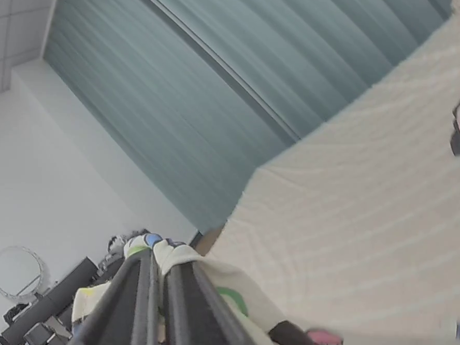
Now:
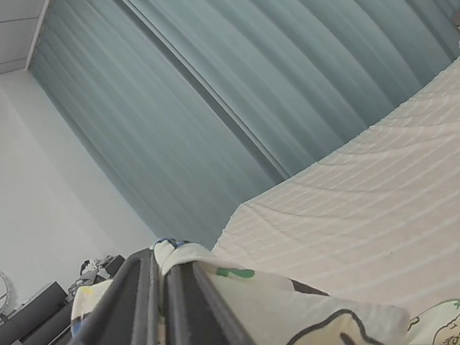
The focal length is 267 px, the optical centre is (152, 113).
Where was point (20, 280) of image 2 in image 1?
[52, 259]
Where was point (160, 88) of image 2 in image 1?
[174, 65]
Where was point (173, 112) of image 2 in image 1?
[188, 86]
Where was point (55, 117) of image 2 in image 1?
[73, 101]
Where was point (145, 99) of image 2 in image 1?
[160, 76]
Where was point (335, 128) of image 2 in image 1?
[341, 90]
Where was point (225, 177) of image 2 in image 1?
[240, 145]
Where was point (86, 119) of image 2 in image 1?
[104, 101]
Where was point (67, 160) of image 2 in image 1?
[88, 141]
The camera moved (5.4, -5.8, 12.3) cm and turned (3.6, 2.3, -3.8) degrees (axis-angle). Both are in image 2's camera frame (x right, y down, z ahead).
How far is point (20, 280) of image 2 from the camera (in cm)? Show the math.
Match in image 1: (52, 259)
Lens distortion: too large to triangulate
Depth ≈ 209.7 cm
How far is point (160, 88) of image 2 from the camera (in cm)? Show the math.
Match in image 1: (174, 65)
Lens distortion: small
Corrected for the turn = (174, 65) rotated by (-3.6, -2.3, 3.8) degrees = (166, 83)
Disparity in x = 166 − 160 = 6 px, too small to triangulate
Depth ≈ 207.4 cm
